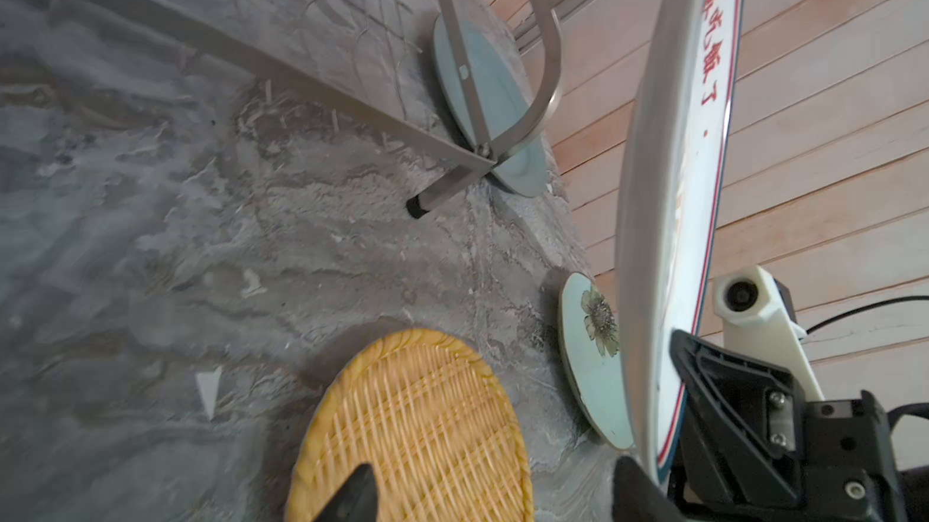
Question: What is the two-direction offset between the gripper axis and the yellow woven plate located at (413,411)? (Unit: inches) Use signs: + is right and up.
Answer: -1.8, -3.9

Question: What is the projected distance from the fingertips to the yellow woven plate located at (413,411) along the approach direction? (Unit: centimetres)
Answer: 11.4

